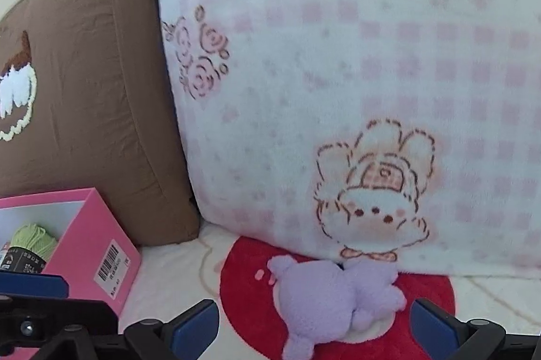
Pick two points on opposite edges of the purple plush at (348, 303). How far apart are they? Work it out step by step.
Actual span ≈ 10.3 cm
Edges: (280, 313), (404, 295)
Apparent span = √((404 − 280)² + (313 − 295)²) = 125 px
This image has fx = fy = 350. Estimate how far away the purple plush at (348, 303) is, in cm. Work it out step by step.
Depth = focal length × actual span ÷ apparent span = 350 × 10.3 ÷ 125 = 28.8 cm
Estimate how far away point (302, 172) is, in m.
0.29
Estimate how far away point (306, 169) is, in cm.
28.5
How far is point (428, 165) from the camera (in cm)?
26.0
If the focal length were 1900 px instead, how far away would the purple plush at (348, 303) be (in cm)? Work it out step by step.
Depth = focal length × actual span ÷ apparent span = 1900 × 10.3 ÷ 125 = 156.6 cm
